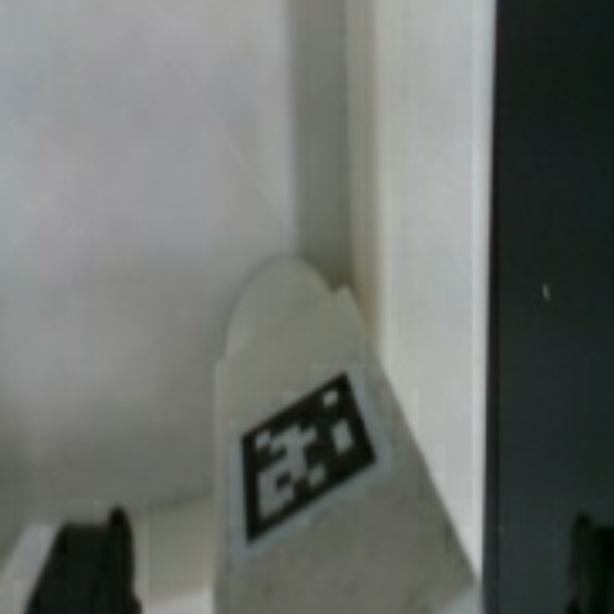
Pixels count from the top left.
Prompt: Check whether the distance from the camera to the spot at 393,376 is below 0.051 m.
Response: No

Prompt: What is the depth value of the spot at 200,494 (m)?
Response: 0.147

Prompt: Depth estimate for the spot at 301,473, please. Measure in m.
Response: 0.089

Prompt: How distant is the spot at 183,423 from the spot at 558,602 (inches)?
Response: 5.0

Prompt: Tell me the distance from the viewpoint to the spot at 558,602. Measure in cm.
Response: 17.7

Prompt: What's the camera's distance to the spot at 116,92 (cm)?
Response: 12.7

